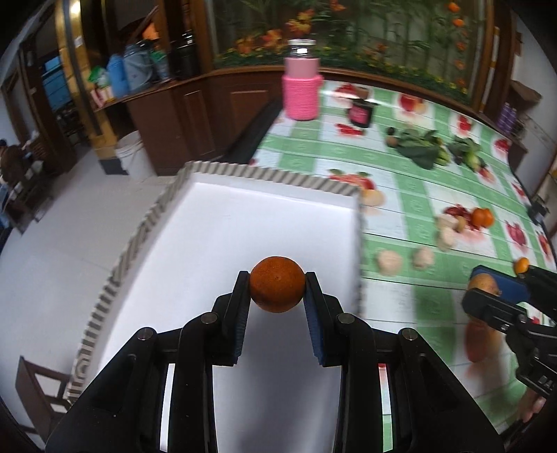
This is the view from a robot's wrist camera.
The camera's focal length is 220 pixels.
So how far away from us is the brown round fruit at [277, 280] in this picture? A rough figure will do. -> The brown round fruit at [277, 280] lies at roughly 11 cm from the camera.
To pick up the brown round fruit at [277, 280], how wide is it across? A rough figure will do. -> The width of the brown round fruit at [277, 280] is 3 cm.
